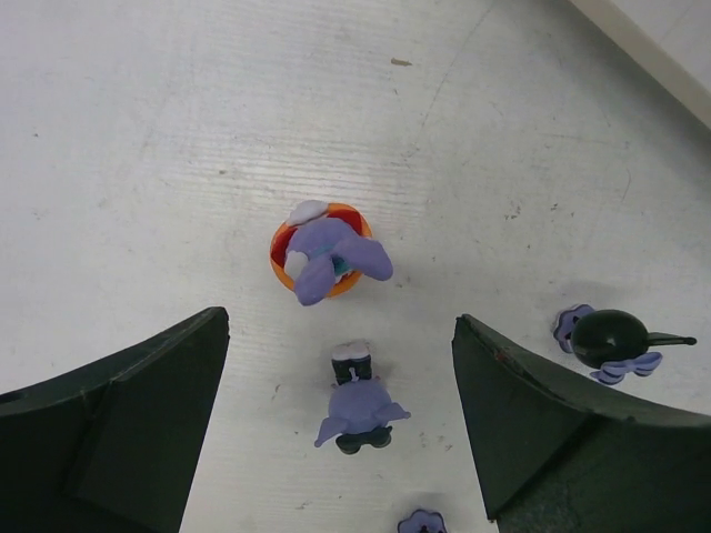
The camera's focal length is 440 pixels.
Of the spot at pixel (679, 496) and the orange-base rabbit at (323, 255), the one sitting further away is the orange-base rabbit at (323, 255).
